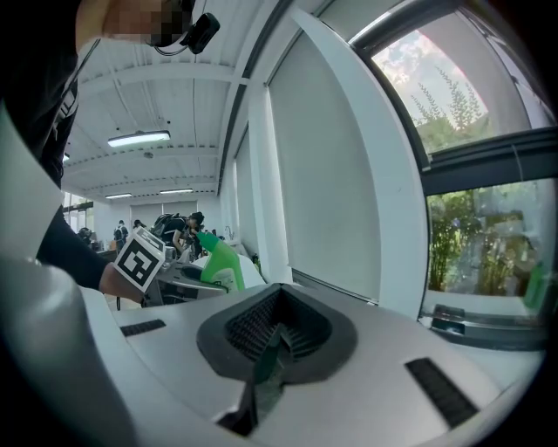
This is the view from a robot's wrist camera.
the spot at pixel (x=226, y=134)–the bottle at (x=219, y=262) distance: 254.5 centimetres
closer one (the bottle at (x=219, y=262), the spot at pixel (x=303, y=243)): the bottle at (x=219, y=262)
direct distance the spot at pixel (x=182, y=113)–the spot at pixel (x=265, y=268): 248.6 centimetres
